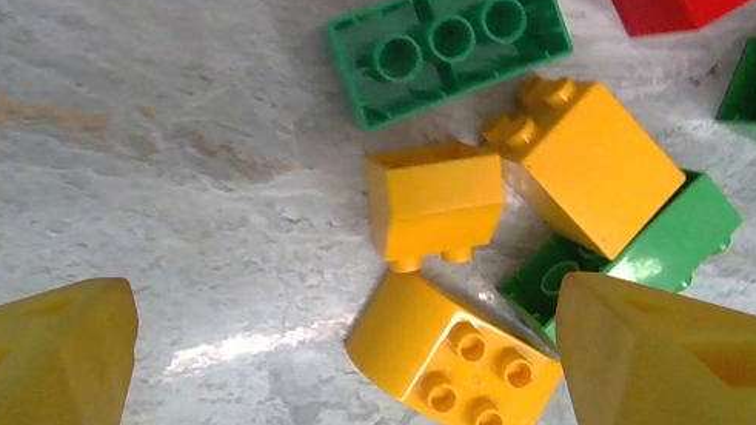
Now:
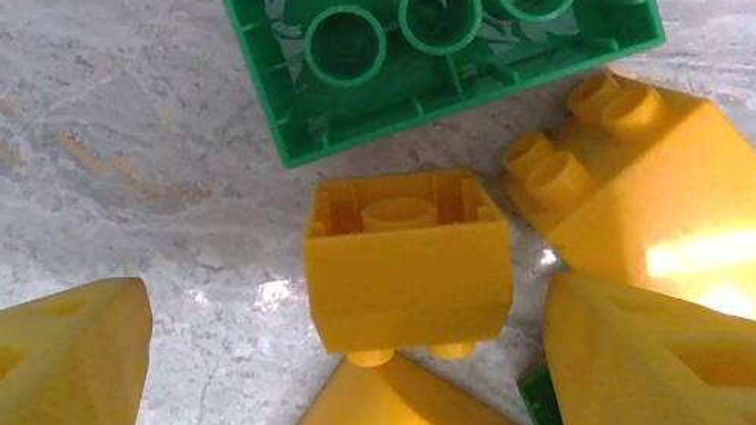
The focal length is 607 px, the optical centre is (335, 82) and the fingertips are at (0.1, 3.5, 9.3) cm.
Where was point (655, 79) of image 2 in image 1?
[565, 80]
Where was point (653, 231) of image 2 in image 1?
[576, 159]
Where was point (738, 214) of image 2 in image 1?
[622, 150]
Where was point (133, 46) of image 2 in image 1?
[239, 67]
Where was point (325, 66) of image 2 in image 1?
[386, 70]
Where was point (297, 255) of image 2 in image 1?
[350, 207]
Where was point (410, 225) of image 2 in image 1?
[442, 160]
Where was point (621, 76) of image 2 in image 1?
[547, 78]
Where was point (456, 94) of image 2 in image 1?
[458, 88]
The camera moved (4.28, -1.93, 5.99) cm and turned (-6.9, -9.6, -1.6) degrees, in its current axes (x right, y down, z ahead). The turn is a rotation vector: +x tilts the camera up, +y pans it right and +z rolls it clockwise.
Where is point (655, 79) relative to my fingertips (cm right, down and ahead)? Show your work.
Same point in image 1: (565, 80)
Lens distortion: small
Without the rotation = (565, 80) rotated by (6.9, 9.6, 1.6) degrees = (694, 12)
Shift in y = 12 - 79 = -67 px
Pixels from centre = 12 - 82 = -70 px
Depth = (focal length * move down - pixels from centre * move ahead) / shift = (607 * (-1.93) - (-70) * 5.99) / (-67) = (-1171.51 - (-419.3)) / (-67) = -752.21 / (-67) = 11.2 cm
Right of the camera = (x - centre x) * depth / focal length = (655 - 335) * 11.2 / 607 = 5.9 cm
Down from the camera = (y - centre y) * depth / focal length = (79 - 82) * 11.2 / 607 = -0.1 cm
Offset = (right, down, depth) - fingertips = (5.9, -0.1, 11.2) - (0.1, 3.5, 9.3) = (5.8, -3.6, 1.9) cm
Between the fingers? no
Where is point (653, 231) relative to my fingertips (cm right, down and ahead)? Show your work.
Same point in image 1: (576, 159)
Lens distortion: small
Without the rotation = (576, 159) rotated by (6.9, 9.6, 1.6) degrees = (699, 97)
Shift in y = 97 - 231 = -134 px
Pixels from centre = 97 - 82 = 15 px
Depth = (focal length * move down - pixels from centre * move ahead) / shift = (607 * (-1.93) - 15 * 5.99) / (-134) = (-1171.51 - 89.85) / (-134) = -1261.36 / (-134) = 9.4 cm
Right of the camera = (x - centre x) * depth / focal length = (653 - 335) * 9.4 / 607 = 4.9 cm
Down from the camera = (y - centre y) * depth / focal length = (231 - 82) * 9.4 / 607 = 2.3 cm
Offset = (right, down, depth) - fingertips = (4.9, 2.3, 9.4) - (0.1, 3.5, 9.3) = (4.8, -1.2, 0.1) cm
Between the fingers? maybe
